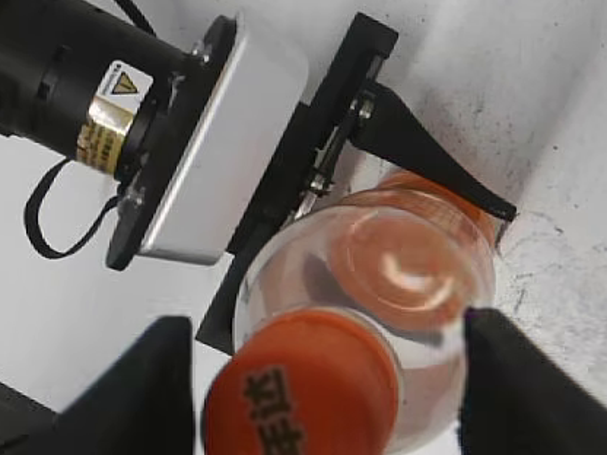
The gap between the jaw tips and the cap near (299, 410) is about 24 millimeters.
